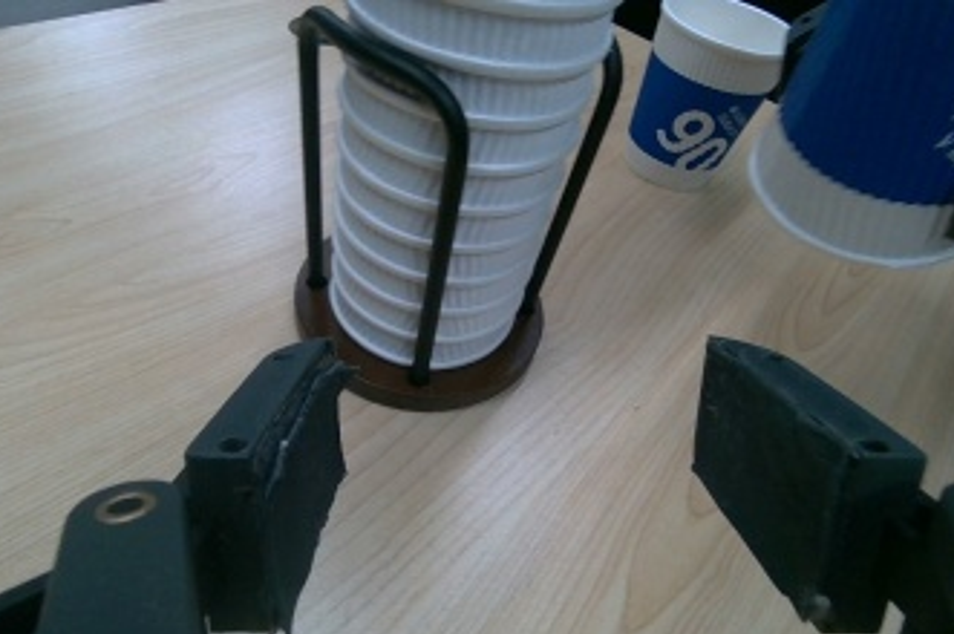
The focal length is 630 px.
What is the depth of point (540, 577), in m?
0.209
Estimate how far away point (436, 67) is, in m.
0.159
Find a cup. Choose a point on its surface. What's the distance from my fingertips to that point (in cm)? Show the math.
Where the fingertips would meet: pixel (506, 387), depth ≈ 11.4 cm
Cup: pixel (719, 44), depth ≈ 31.9 cm
Ahead = object depth − fingertip depth = 31.9 − 11.4 = 20.5 cm
Right of the fingertips ≈ 12.7 cm
Down from the fingertips ≈ -16.3 cm
Total distance = √(ahead² + right² + down²) = √(20.5² + 12.7² + (-16.3)²) = 29.1 cm
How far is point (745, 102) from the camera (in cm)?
34.5
